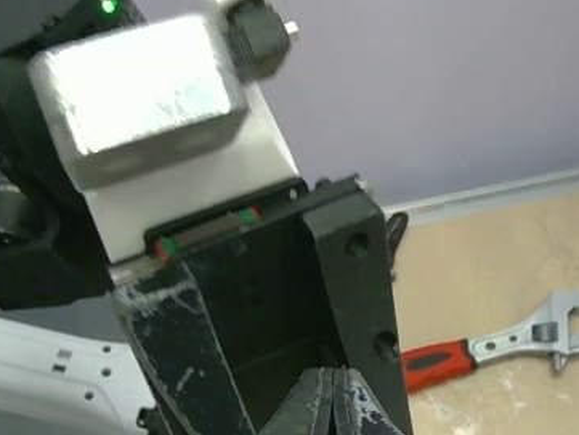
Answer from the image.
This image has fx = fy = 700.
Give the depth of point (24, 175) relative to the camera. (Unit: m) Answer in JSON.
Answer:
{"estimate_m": 0.276}
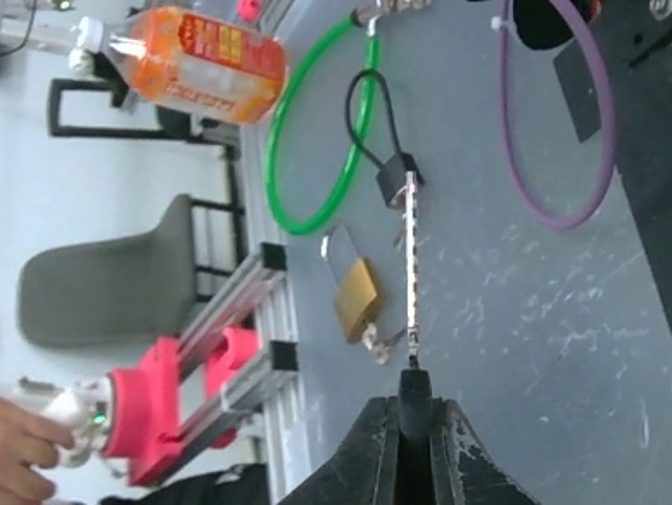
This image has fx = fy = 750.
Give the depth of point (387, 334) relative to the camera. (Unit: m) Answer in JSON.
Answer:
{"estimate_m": 0.589}
